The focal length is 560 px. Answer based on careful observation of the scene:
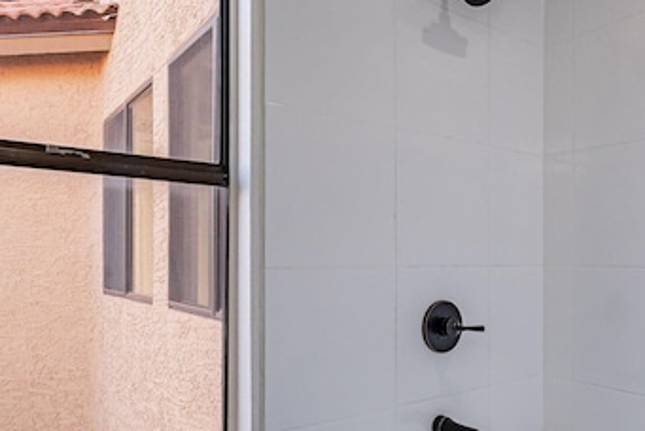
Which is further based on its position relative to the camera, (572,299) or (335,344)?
(572,299)

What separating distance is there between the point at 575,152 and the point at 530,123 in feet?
0.58

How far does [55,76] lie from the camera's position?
124cm

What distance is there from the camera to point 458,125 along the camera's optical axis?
5.39ft

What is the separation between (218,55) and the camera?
1385 mm

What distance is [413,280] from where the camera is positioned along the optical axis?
5.00 feet

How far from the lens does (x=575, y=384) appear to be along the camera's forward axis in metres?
1.68

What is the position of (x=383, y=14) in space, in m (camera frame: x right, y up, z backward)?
(0.17, 0.53, -1.53)

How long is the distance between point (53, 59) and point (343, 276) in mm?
761

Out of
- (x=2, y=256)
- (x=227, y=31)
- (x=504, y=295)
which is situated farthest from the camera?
(x=504, y=295)

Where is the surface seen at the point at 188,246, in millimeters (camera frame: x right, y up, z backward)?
(-296, -76, -1339)

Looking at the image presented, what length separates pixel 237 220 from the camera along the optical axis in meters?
1.36

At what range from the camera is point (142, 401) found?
1.29 m

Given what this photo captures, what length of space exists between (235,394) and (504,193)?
3.27ft

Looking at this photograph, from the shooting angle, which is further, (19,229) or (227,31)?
(227,31)

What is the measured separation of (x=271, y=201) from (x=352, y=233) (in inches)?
9.0

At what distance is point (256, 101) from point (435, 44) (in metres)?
0.60

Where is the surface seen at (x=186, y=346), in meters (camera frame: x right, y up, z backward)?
(-0.30, -0.31, -1.33)

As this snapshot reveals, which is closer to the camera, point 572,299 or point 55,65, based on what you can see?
point 55,65

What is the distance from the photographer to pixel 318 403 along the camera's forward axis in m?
1.36

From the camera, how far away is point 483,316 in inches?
65.3

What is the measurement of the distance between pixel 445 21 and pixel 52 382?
1.34m

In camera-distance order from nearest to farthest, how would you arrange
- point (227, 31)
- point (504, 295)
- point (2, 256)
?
1. point (2, 256)
2. point (227, 31)
3. point (504, 295)
